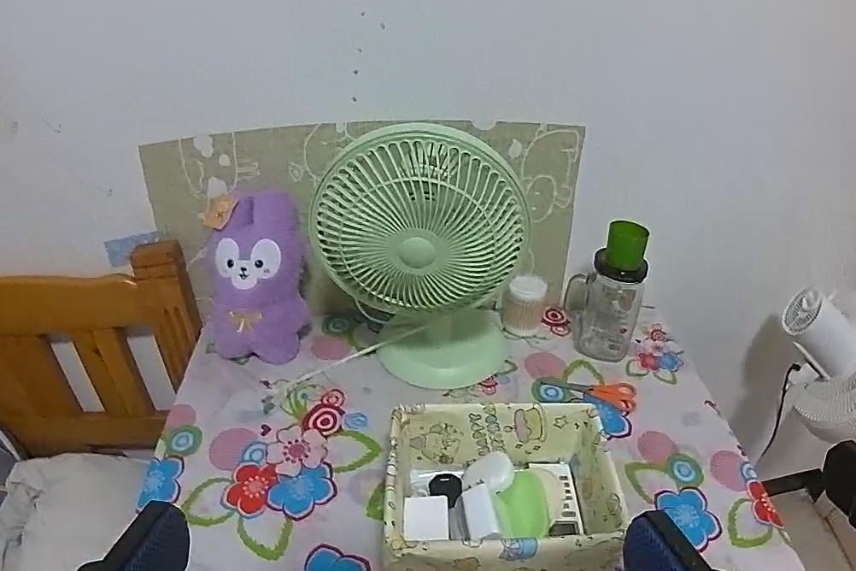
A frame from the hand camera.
Q1. If a detector's box slid from the green desk fan at pixel <419, 255> onto the white floor fan at pixel <850, 357> by mistake, did it slide left or right?
A1. right

Q2. Would the white floor fan at pixel <850, 357> be on the left or right hand side of a person facing the camera head-on?
A2. left

Q3. To move the view from the green lid over to the green desk fan at pixel <419, 255>, should the frame pan right or left?
A3. left

Q4. If something is placed just right of the purple plush rabbit in the picture, is it on the side of the purple plush rabbit that faces the green lid?
A4. yes

